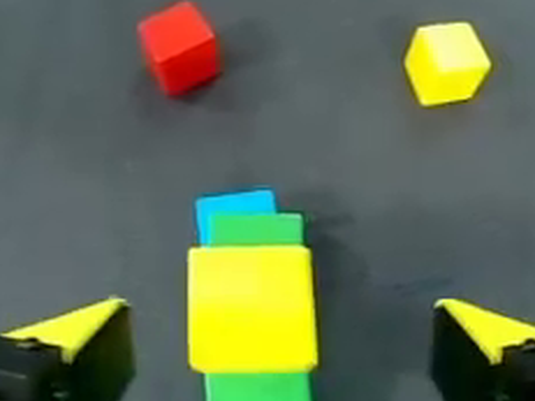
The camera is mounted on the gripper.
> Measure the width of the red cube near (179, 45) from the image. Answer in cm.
3.5 cm
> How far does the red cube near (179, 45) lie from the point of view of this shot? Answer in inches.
9.0 in
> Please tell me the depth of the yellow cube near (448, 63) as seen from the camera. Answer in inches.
9.1 in
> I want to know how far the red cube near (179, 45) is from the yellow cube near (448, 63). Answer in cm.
13.1 cm
